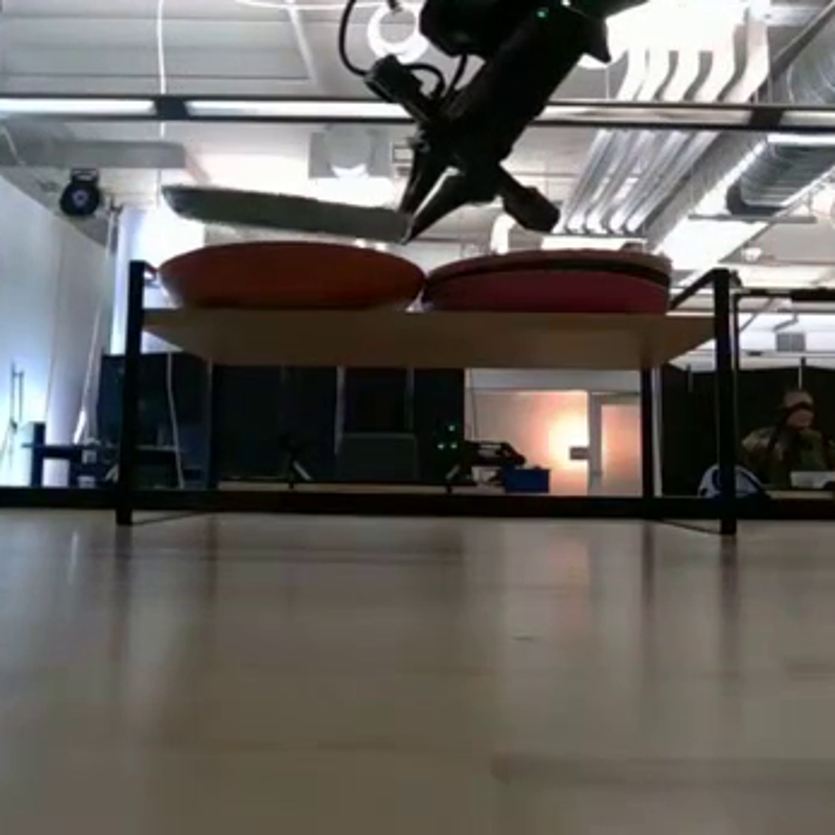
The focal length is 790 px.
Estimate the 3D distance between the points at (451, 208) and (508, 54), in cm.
12.0
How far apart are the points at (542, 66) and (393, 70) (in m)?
0.115
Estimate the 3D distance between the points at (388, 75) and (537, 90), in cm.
11.6
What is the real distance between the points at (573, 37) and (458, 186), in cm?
14.0
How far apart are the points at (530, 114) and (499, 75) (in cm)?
3.9
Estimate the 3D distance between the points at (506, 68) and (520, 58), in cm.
1.5
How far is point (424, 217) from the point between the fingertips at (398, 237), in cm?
2.8
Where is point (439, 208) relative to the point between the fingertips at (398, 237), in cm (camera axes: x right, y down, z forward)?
3.2, -1.9, -1.7
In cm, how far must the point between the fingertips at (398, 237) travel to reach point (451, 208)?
4.9
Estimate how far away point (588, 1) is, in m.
0.596
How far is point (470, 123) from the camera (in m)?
0.585
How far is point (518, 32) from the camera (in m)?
0.591
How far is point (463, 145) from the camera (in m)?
0.601
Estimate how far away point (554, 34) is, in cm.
58.4
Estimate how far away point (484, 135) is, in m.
0.590
